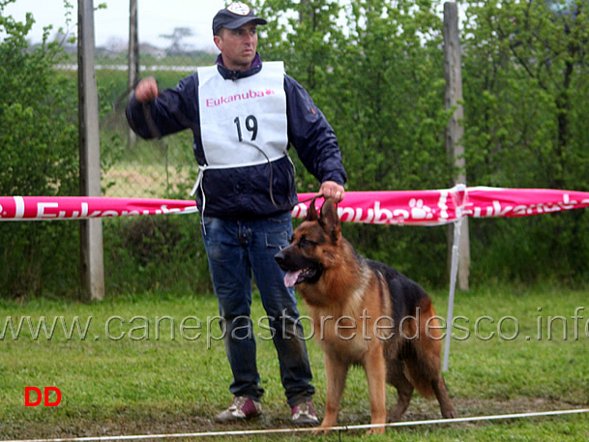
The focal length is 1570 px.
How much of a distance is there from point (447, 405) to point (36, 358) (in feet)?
13.3

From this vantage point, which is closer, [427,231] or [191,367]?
[191,367]

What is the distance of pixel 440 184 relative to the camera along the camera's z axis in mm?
18714

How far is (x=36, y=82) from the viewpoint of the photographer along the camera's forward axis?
54.6 ft

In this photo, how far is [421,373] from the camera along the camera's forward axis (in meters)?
9.60

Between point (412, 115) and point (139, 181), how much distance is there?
11.3 feet

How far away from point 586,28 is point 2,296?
7.54 m

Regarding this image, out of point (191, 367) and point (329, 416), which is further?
point (191, 367)

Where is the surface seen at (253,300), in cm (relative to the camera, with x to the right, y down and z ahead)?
(-45, 89, 1753)

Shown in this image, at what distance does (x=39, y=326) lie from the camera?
14483 millimetres

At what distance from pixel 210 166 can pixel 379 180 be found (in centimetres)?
986

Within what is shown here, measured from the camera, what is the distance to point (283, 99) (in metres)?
9.10

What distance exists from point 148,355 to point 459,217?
2.76m

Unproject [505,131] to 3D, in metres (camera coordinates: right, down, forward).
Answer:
(2.45, -1.05, 18.26)

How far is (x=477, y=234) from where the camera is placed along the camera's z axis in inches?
789

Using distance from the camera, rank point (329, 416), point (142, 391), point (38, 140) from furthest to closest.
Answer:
1. point (38, 140)
2. point (142, 391)
3. point (329, 416)

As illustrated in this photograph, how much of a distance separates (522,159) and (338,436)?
1151cm

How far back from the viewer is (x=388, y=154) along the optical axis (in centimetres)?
1884

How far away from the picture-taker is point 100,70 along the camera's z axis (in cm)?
1689

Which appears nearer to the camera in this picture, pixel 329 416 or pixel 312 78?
pixel 329 416

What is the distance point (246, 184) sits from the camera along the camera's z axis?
8.91 m

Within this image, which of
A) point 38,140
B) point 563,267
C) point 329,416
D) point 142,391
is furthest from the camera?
point 563,267

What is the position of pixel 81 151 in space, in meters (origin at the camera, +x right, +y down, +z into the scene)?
(-2.25, -0.74, 16.63)
